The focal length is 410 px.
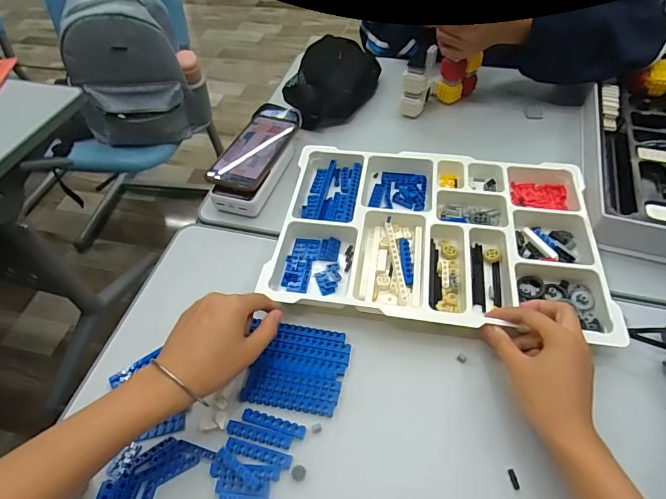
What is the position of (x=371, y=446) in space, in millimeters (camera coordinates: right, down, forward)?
(36, 183, 386)

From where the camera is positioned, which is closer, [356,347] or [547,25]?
[356,347]

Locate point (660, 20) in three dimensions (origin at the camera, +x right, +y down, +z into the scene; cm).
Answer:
(52.3, -36.5, 66.2)

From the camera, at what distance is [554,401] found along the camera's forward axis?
350 mm

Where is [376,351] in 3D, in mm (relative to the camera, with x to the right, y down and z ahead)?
(46, 108, 438)

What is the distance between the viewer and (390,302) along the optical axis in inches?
18.23

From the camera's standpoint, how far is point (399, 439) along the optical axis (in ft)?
1.280

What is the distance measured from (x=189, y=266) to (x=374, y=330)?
0.849 feet

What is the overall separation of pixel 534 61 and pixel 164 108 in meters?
0.840

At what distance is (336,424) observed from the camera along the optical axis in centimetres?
39.9

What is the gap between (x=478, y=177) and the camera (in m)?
0.577

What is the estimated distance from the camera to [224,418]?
40.3 cm

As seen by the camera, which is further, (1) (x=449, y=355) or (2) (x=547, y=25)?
(2) (x=547, y=25)

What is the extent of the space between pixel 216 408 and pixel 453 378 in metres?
0.238

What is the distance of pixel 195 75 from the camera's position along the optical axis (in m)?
1.053

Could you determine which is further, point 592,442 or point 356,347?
point 356,347

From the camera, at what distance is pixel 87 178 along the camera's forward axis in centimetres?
161.3

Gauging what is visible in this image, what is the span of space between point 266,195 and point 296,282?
14.2cm

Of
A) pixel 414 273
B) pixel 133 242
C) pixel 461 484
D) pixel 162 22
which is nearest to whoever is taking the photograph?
pixel 461 484

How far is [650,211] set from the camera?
1.571 ft

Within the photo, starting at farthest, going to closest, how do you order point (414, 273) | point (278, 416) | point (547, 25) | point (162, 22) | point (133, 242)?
point (133, 242) → point (162, 22) → point (547, 25) → point (414, 273) → point (278, 416)

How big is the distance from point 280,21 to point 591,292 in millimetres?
2237

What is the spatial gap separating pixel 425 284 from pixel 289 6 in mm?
2336
